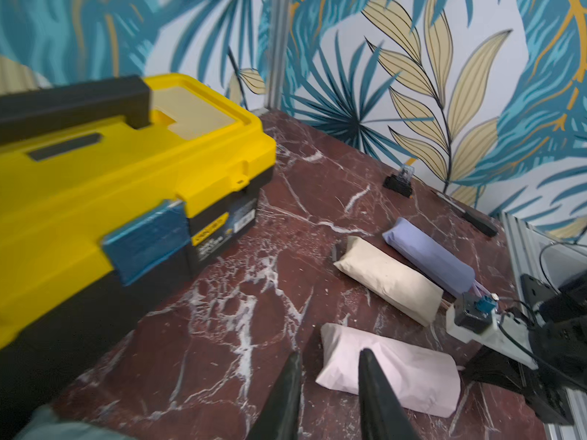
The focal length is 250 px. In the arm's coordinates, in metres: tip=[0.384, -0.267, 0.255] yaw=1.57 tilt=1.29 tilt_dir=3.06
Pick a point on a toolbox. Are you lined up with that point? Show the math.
Toolbox: pixel (126, 168)
Spot straight below the gripper: below the image
Gap right in the image ~ -0.157 m
Gap up in the image ~ 0.136 m
Image right, in the arm's axes = (cos(yaw), sin(yaw)) = (cos(1.57), sin(1.57)) = (0.001, 1.000)
Image up, in the arm's axes = (-sin(yaw), cos(yaw)) = (-1.000, 0.001)
Move = gap right * image right + gap up * image up = -0.157 * (0.001, 1.000) + 0.136 * (-1.000, 0.001) = (-0.136, -0.157) m
Goal = tip + move = (0.384, -0.267) + (-0.136, -0.157) = (0.248, -0.424) m
Length of the move = sqrt((-0.136)**2 + (-0.157)**2) = 0.208 m
Lined up (within 0.02 m)? 0.208 >= 0.02, so no
